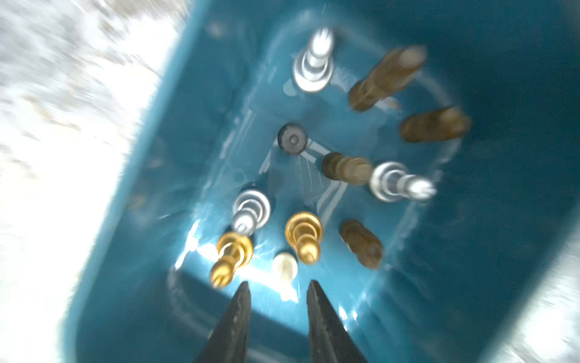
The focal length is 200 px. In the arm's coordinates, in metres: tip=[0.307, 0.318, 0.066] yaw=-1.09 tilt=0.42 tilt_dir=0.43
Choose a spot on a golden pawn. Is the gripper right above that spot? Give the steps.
Golden pawn: at (304, 231)
Where the gripper would land: (281, 249)
Gap right in the picture: about 0.015 m
Gap up in the picture: about 0.018 m
Picture right, in the arm's axes = (cos(yaw), sin(yaw)) = (cos(-1.09), sin(-1.09)) = (0.462, -0.887)
Picture up, in the arm's axes = (-sin(yaw), cos(yaw)) = (0.887, 0.462)
Move = gap right * picture right + gap up * picture up = 0.015 * (0.462, -0.887) + 0.018 * (0.887, 0.462) = (0.023, -0.005) m
New position = tip + move = (0.307, 0.318) + (0.023, -0.005) = (0.330, 0.313) m
Length of the move = sqrt(0.023^2 + (-0.005)^2) = 0.024 m
Lined up (within 0.02 m)? 0.024 >= 0.02, so no
